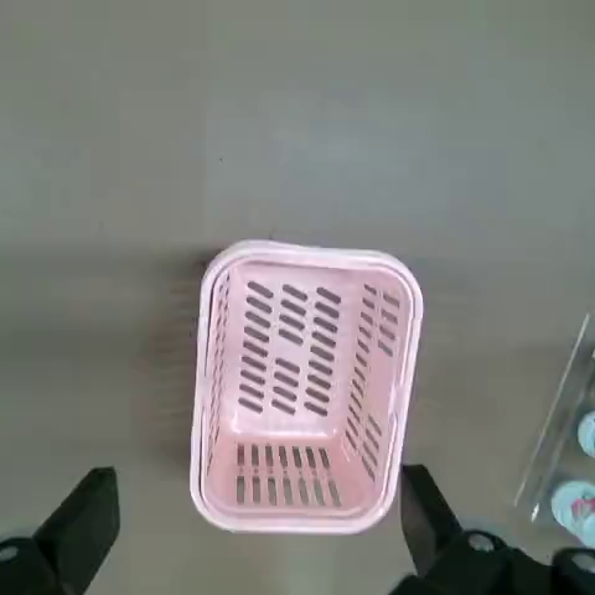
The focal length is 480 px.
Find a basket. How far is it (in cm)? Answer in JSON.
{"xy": [301, 386], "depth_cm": 59.8}
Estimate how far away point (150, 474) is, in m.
0.601
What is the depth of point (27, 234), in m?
0.532
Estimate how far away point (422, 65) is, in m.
0.540
